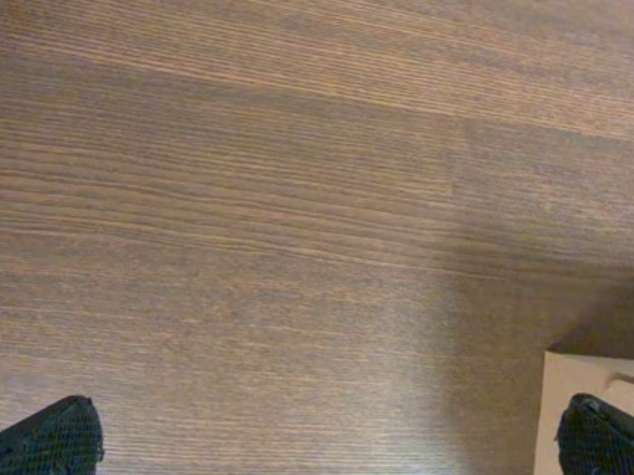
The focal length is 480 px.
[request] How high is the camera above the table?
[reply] The camera is at 29.8 centimeters.
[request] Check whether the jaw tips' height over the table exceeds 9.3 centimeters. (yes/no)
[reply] Yes
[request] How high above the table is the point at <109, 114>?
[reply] It's 0.0 centimeters up.
